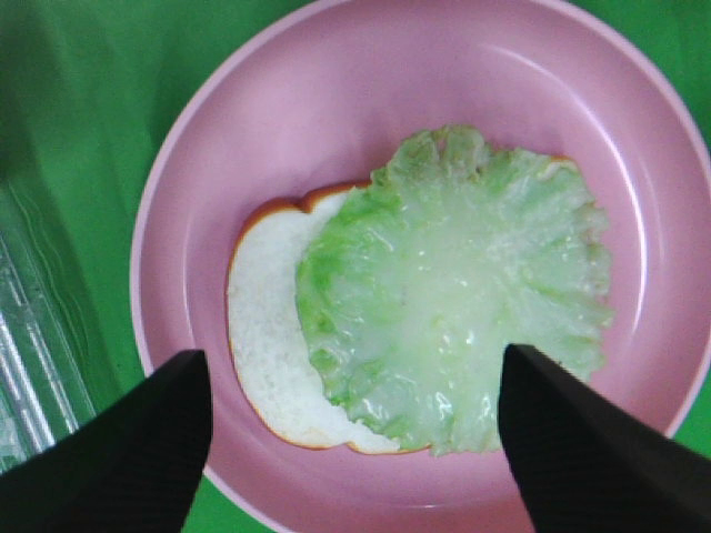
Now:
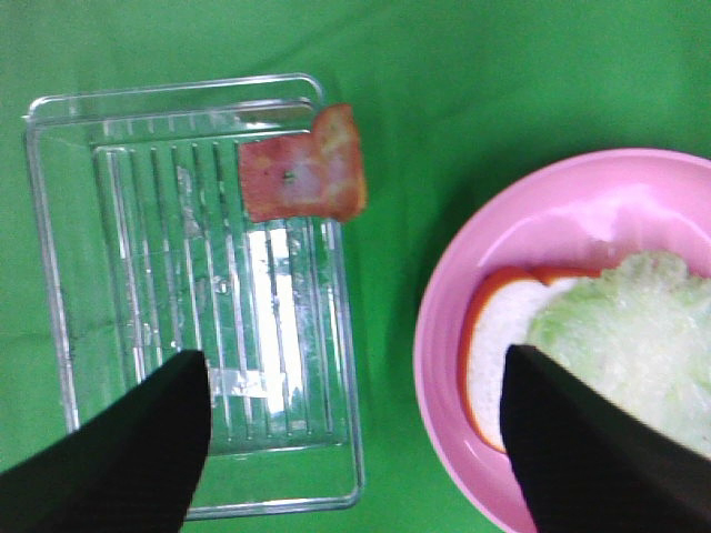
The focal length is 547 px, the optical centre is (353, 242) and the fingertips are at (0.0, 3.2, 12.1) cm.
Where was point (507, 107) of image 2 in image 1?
out of view
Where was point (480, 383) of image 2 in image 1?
[253, 366]
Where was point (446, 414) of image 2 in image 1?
[234, 416]
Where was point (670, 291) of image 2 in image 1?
[470, 178]
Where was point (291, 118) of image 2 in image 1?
out of view
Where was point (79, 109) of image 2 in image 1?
out of view
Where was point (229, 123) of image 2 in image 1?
out of view
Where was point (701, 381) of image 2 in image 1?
[540, 286]
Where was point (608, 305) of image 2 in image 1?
[390, 218]
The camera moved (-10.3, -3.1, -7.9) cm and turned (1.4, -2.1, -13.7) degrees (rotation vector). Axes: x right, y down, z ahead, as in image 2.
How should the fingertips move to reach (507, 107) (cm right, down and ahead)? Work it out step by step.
Same point in image 1: out of view, so can't triangulate
Depth ~ 29.1 cm
Right of the camera = (x - centre x) * depth / focal length = (507 - 353) * 29.1 / 547 = 8.2 cm
Down from the camera = (y - centre y) * depth / focal length = (107 - 242) * 29.1 / 547 = -7.2 cm
Offset = (right, down, depth) - fingertips = (8.2, -7.2, 29.1) - (0.0, 3.2, 12.1) = (8.2, -10.4, 17.0) cm
Between the fingers? no
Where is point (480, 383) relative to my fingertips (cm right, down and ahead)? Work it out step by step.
Same point in image 1: (253, 366)
Lens distortion: small
With the camera's turn undone = (253, 366) rotated by (-1.4, 2.1, 13.7) degrees = (245, 354)
Parallax in x = 245 - 480 = -235 px
Pixels from centre = 245 - 353 = -108 px
Depth = (focal length * move right - pixels from centre * move ahead) / parallax = (547 * (-10.3) - (-108) * (-7.9)) / (-235) = (-5634.1 - 853.2) / (-235) = -6487.3 / (-235) = 27.6 cm
Right of the camera = (x - centre x) * depth / focal length = (480 - 353) * 27.6 / 547 = 6.4 cm
Down from the camera = (y - centre y) * depth / focal length = (383 - 242) * 27.6 / 547 = 7.1 cm
Offset = (right, down, depth) - fingertips = (6.4, 7.1, 27.6) - (0.0, 3.2, 12.1) = (6.4, 3.9, 15.5) cm
Between the fingers? no
